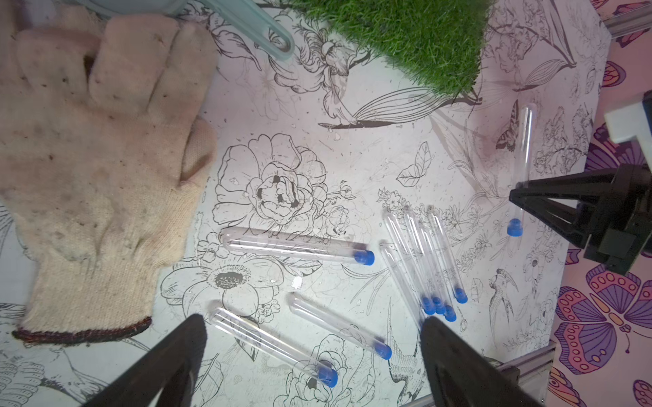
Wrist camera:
Looking at the soiled glove @ (95, 169) and the spot at (193, 286), the one further back is the spot at (193, 286).
Depth comparison of the spot at (385, 230) and the spot at (218, 95): the farther is the spot at (385, 230).
Measured in 3D, the distance from the spot at (218, 317) to the soiled glove @ (95, 169) is 0.14 metres.
The spot at (460, 57) and the spot at (385, 230) are 0.20 metres apart.
Of the spot at (218, 317) and the spot at (460, 57), the one farther from the camera is the spot at (460, 57).
Relative to the camera, the spot at (207, 249) sits at a depth of 0.19 metres.
The distance from the camera to the spot at (245, 169) is 0.20 metres.
